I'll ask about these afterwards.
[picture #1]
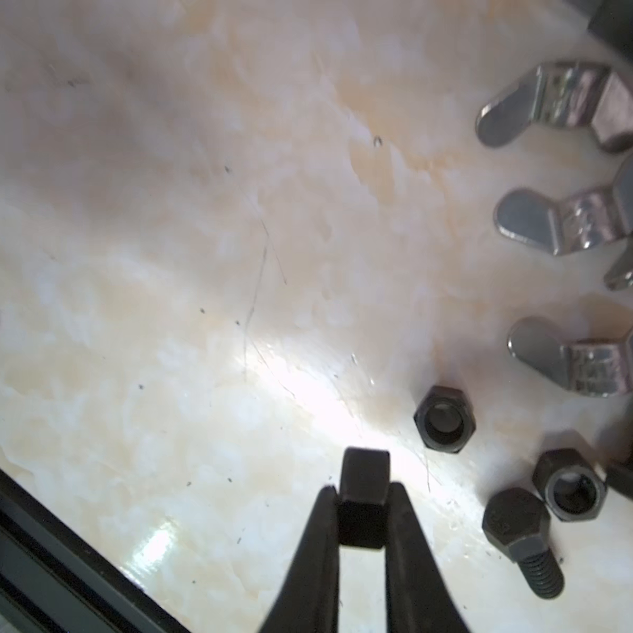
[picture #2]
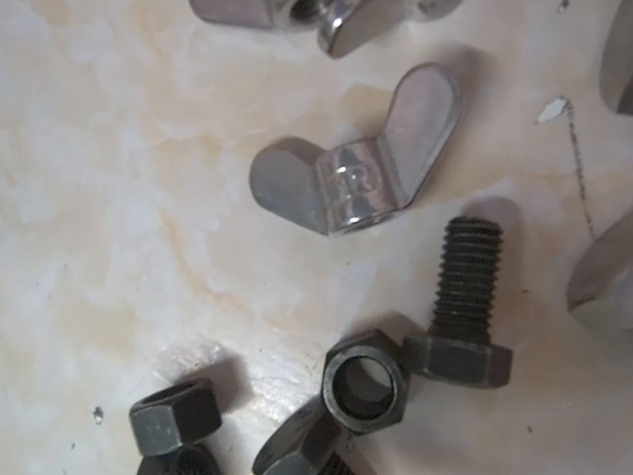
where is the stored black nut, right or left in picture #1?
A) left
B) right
B
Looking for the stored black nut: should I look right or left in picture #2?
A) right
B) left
B
